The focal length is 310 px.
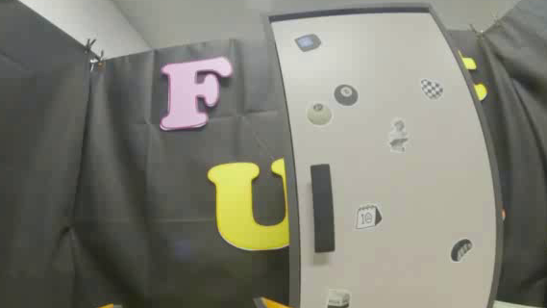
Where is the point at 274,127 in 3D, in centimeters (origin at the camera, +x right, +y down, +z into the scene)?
(0.5, -10.4, 106.1)

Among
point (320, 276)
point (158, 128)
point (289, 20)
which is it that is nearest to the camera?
point (320, 276)

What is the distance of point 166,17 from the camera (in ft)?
7.766

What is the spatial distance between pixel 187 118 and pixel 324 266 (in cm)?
80.8

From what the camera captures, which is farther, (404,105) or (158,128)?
(158,128)

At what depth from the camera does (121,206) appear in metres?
0.925

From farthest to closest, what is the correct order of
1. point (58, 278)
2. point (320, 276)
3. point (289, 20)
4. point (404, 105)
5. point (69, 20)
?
1. point (69, 20)
2. point (58, 278)
3. point (289, 20)
4. point (404, 105)
5. point (320, 276)

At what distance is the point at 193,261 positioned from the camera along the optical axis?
2.912 ft

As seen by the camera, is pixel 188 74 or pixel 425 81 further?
pixel 188 74

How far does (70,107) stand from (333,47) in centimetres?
100.3

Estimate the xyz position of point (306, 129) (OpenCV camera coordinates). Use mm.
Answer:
(61, -50, 553)

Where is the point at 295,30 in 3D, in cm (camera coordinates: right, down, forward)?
(6.3, -30.6, 62.6)

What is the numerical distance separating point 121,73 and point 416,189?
1.213 m

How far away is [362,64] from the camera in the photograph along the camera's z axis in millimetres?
587

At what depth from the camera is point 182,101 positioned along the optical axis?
3.641 feet

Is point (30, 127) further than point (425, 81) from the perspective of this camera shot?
Yes

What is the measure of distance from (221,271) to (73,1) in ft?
6.562

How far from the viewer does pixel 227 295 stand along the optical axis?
85.4 centimetres

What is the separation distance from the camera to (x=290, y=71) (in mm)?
591

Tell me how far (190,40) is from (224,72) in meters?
1.936

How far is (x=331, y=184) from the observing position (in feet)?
1.703

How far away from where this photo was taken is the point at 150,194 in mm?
955

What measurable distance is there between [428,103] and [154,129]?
91.0cm
